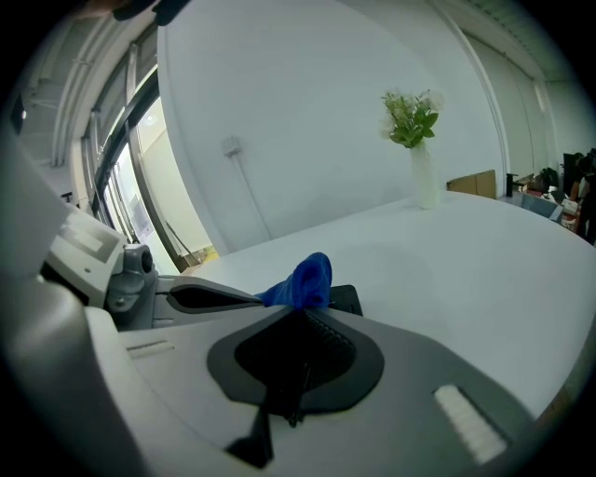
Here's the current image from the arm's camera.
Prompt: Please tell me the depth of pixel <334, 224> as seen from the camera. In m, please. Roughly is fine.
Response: 0.51

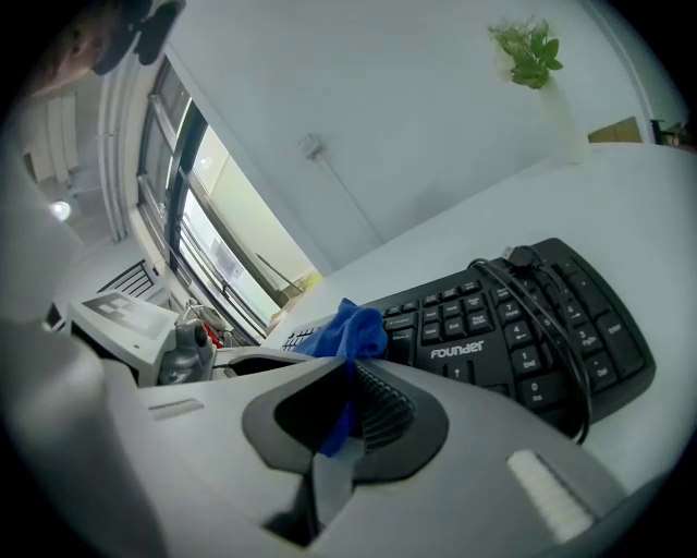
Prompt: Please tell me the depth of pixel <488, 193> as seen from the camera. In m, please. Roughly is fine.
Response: 0.33

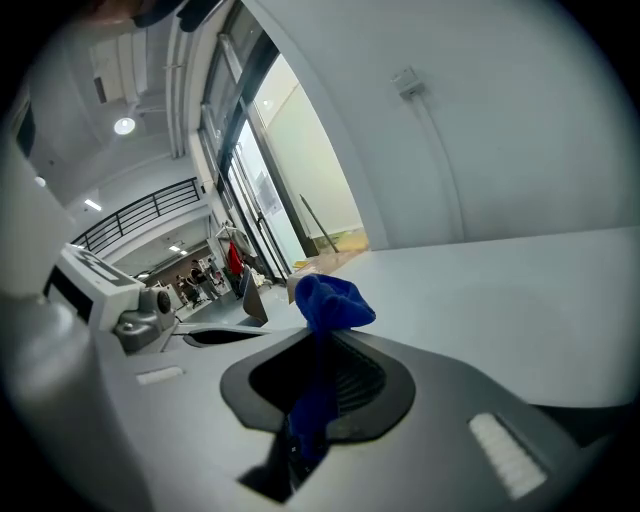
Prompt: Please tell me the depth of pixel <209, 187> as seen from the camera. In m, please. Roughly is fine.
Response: 3.00

